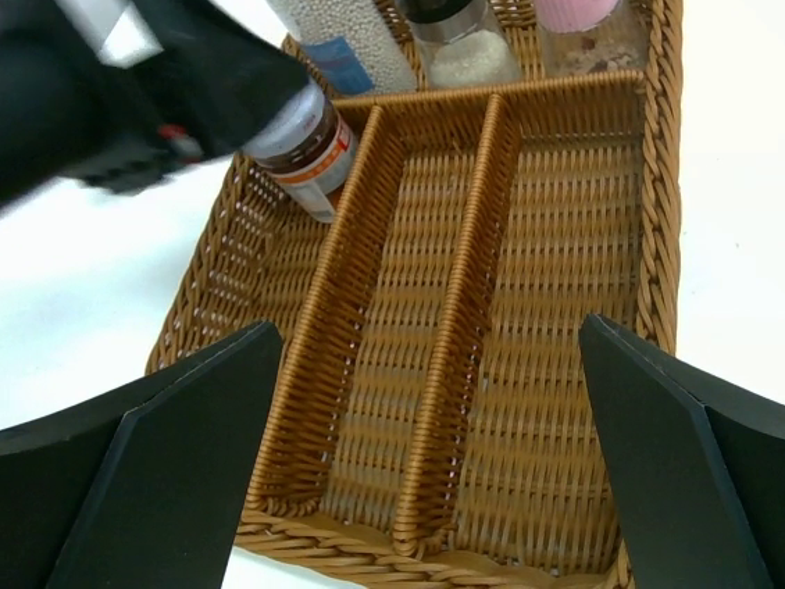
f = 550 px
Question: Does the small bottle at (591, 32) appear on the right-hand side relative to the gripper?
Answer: yes

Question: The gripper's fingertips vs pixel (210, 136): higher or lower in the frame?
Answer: lower

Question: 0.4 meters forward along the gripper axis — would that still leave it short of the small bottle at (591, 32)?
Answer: no

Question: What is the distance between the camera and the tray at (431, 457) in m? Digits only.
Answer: 0.254

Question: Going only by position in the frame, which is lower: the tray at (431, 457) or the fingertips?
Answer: the tray at (431, 457)

